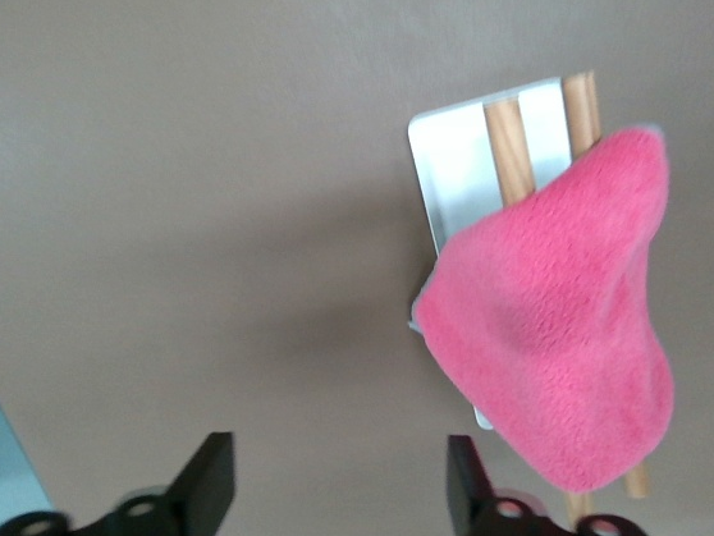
Which one's further back, the towel @ (x=561, y=324) or the rack @ (x=452, y=172)? Answer in a sentence. The more distant is the rack.
Need depth of the point at (x=67, y=513) from the camera. Tell me briefly. About 0.435 m from the camera.
Please report the distance between the lens and the point at (x=65, y=206). Answer in a sentence. Its depth is about 0.360 m.
If I'm looking through this camera, how far away is the point at (x=324, y=40)? Answer in a sentence. Its depth is about 0.318 m.
At what distance from the camera does the point at (x=169, y=24) appear? Answer in a sentence. I'd estimate 0.321 m.
